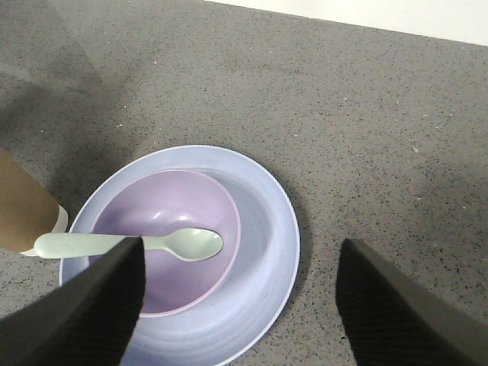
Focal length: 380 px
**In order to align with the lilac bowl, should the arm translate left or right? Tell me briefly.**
Left.

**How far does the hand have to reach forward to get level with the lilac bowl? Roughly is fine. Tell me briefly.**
0.24 m more.

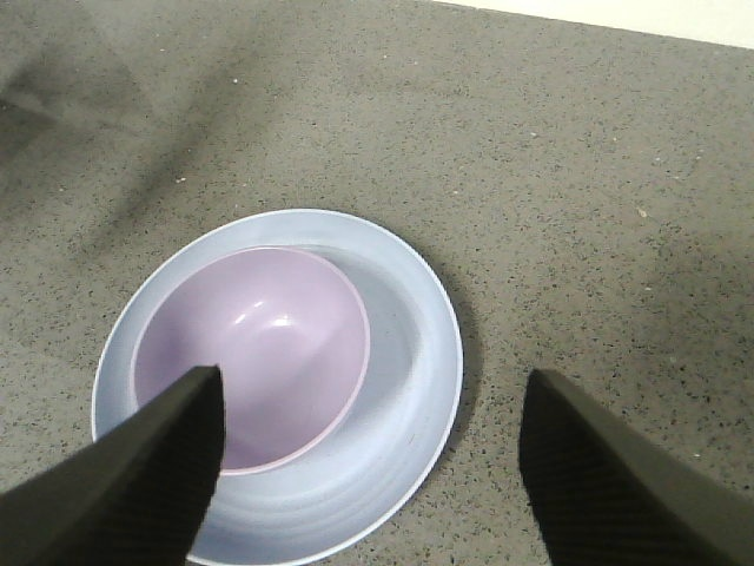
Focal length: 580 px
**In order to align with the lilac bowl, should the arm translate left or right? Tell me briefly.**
Left.

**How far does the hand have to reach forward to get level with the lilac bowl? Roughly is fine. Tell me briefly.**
0.24 m more.

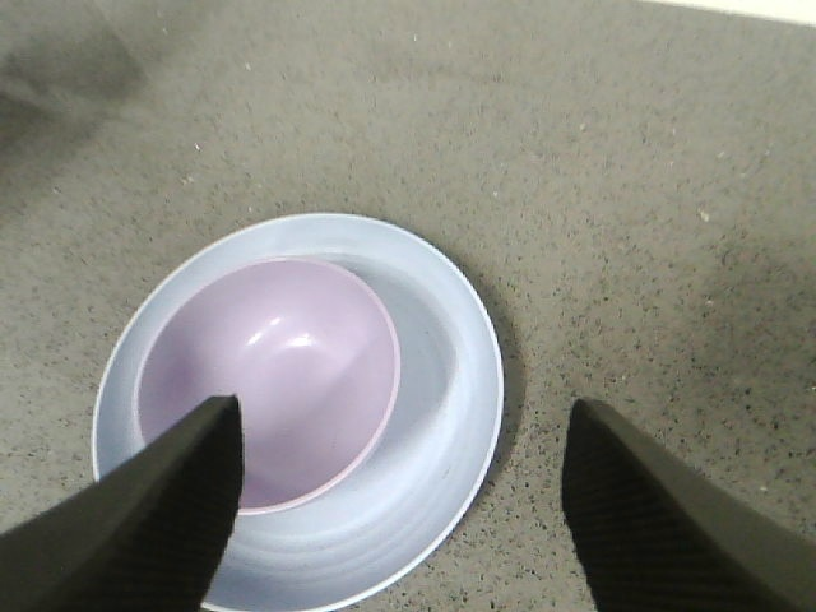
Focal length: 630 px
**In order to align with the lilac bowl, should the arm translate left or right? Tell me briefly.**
Left.

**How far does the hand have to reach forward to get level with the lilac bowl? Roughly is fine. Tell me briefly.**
0.23 m more.

